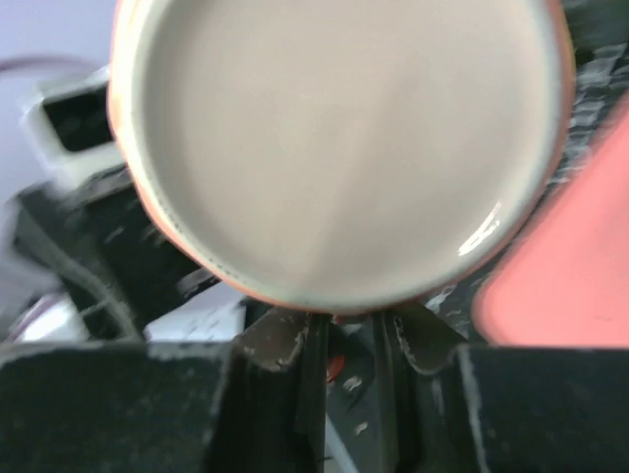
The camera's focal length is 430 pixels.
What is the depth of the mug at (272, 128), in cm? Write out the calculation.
Real size: about 7.8 cm
Opposite edges: (113, 128), (565, 128)
Size in pixels = 565 - 113 = 452 px
Distance = focal length * real size / size in pixels = 430 * 7.8 / 452 = 7.4 cm
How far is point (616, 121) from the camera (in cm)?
42.7
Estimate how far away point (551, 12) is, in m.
0.068
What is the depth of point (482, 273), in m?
0.483
